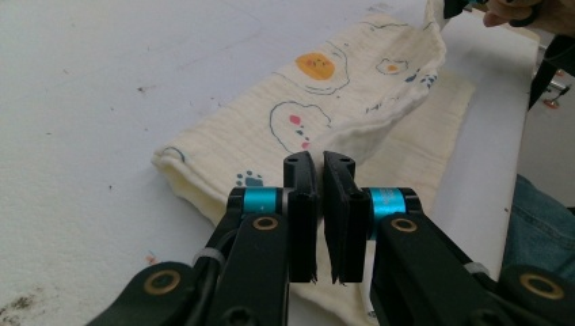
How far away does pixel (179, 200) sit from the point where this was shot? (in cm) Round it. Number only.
16
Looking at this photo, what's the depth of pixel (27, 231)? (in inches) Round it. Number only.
5
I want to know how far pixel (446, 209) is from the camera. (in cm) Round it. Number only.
19
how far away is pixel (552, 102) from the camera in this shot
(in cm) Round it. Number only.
161
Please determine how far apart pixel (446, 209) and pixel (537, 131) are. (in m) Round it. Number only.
1.60
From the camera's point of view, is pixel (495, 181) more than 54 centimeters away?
no
